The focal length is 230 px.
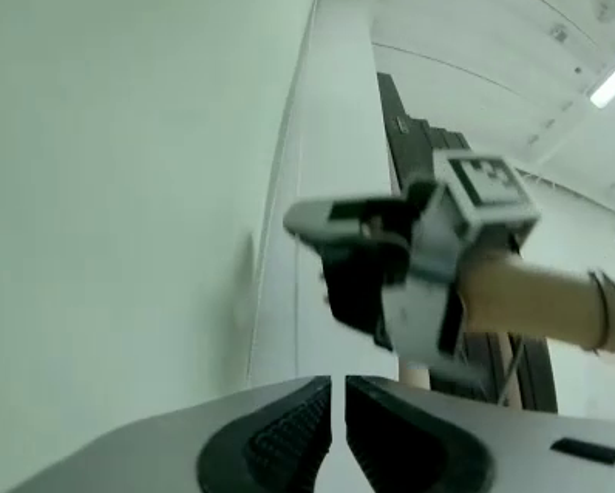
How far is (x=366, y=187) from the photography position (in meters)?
0.33

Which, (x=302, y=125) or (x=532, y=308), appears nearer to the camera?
(x=532, y=308)

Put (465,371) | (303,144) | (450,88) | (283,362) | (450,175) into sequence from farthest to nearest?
(450,88) > (303,144) > (283,362) > (450,175) > (465,371)

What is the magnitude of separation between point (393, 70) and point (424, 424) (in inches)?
80.39

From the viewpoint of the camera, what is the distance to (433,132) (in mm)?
655

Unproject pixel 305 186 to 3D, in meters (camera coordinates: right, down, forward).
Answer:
(-0.004, -0.084, 0.320)

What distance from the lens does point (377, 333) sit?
181 mm

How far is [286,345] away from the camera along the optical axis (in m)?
0.24

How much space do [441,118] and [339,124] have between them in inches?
77.29

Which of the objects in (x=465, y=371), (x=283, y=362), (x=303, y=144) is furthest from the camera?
(x=303, y=144)

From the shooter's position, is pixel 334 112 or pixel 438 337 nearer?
pixel 438 337

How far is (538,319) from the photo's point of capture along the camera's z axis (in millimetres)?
111

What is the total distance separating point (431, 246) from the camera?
0.13m

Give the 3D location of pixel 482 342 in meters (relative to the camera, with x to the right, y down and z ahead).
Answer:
(0.379, 0.208, 0.399)

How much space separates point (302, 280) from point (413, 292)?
150 millimetres

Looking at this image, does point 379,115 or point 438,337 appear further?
point 379,115

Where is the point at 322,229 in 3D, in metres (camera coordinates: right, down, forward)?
(0.011, -0.013, 0.180)

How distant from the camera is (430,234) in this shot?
13.4 centimetres

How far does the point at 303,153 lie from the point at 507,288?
1.024 feet

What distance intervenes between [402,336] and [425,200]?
9.9cm

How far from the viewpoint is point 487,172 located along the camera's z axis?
137 mm

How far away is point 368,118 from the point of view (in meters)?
0.39

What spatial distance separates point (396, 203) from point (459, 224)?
2.02 inches
